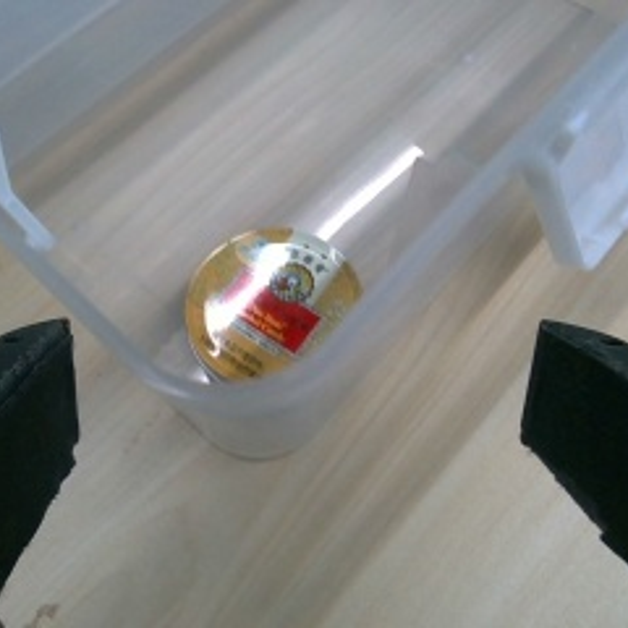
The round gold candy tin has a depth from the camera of 224 mm.
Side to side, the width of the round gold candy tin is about 69 mm.
